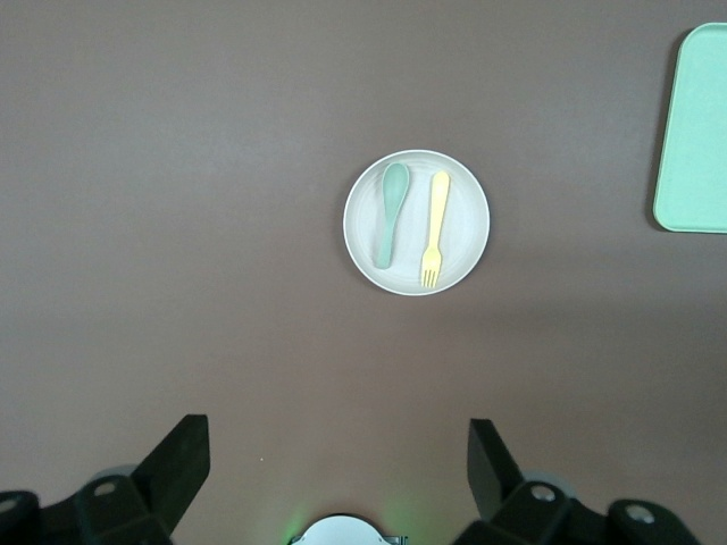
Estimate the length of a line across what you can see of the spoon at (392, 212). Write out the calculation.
Actual span ≈ 14.2 cm
Edge pixels: (389, 265), (396, 163)
Span in the image = √((396 − 389)² + (265 − 163)²) = 102 px
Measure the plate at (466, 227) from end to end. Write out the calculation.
Actual span ≈ 20.3 cm
Edge pixels: (343, 223), (489, 223)
Span in the image = 489 − 343 = 146 px
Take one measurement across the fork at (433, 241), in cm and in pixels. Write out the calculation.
Actual span ≈ 16.4 cm
Edge pixels: (429, 287), (440, 171)
Span in the image = √((440 − 429)² + (287 − 171)²) = 117 px
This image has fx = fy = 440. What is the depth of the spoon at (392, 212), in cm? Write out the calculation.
Depth = focal length × actual span / span in the image = 440 × 14.2 / 102 = 61.3 cm
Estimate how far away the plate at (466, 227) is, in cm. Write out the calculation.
Depth = focal length × actual span / span in the image = 440 × 20.3 / 146 = 61.2 cm
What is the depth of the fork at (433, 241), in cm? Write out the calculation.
Depth = focal length × actual span / span in the image = 440 × 16.4 / 117 = 61.7 cm
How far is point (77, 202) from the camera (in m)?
0.630
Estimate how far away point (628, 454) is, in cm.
67.8
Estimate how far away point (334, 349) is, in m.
0.661
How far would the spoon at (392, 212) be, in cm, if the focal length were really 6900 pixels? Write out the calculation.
Depth = focal length × actual span / span in the image = 6900 × 14.2 / 102 = 960.6 cm
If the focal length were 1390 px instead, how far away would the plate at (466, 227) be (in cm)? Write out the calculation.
Depth = focal length × actual span / span in the image = 1390 × 20.3 / 146 = 193.3 cm
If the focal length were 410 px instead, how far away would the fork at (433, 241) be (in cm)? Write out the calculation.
Depth = focal length × actual span / span in the image = 410 × 16.4 / 117 = 57.5 cm
